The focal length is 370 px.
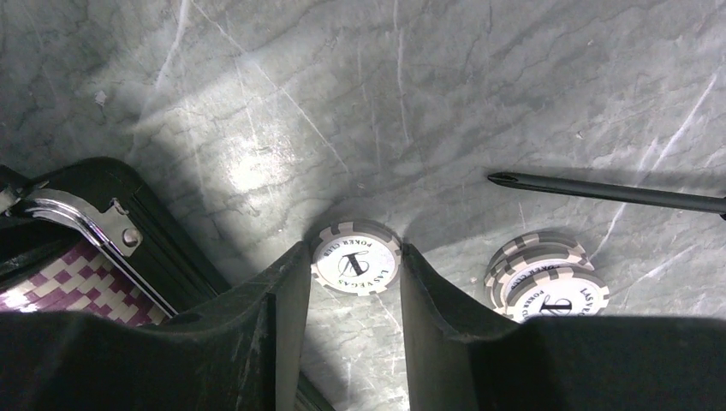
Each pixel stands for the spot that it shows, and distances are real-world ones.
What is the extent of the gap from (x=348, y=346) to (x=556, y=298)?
10.4cm

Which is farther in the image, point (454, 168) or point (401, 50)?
point (454, 168)

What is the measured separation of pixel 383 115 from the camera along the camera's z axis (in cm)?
11.8

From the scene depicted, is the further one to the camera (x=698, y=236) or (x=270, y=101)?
(x=698, y=236)

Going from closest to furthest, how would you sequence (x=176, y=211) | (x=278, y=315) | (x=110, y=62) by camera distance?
1. (x=278, y=315)
2. (x=110, y=62)
3. (x=176, y=211)

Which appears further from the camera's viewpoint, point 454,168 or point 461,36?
point 454,168

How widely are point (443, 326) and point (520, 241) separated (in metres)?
0.091

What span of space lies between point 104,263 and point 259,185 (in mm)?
54

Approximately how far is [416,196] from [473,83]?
44 millimetres

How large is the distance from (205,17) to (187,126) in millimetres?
36

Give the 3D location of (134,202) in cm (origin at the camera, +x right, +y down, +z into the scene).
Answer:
(-7.5, 0.0, 11.8)

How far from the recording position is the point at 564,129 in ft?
0.390

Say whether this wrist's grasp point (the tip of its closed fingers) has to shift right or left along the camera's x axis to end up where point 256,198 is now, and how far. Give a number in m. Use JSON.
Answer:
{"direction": "left", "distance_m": 0.036}

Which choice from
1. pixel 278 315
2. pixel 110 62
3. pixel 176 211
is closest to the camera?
pixel 278 315

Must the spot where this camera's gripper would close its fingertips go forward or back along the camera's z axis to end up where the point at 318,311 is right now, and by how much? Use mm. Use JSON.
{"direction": "forward", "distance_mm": 27}

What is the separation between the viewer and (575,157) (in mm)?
125

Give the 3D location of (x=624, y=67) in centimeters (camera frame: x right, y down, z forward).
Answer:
(7.4, -4.0, 10.7)

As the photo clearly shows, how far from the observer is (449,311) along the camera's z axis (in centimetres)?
7.9

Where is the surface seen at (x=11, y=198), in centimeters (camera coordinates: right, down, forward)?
(-8.4, -0.1, 8.6)

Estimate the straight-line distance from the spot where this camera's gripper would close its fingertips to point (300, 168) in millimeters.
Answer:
41

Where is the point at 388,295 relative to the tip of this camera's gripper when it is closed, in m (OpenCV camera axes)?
(0.014, 0.023, 0.019)

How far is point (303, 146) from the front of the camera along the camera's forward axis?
4.92 inches

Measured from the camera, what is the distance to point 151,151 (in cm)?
12.7

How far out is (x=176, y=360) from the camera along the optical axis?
1.89 inches

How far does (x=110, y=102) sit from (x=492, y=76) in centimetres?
12.0

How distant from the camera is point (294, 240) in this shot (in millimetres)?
150

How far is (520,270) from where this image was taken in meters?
0.143
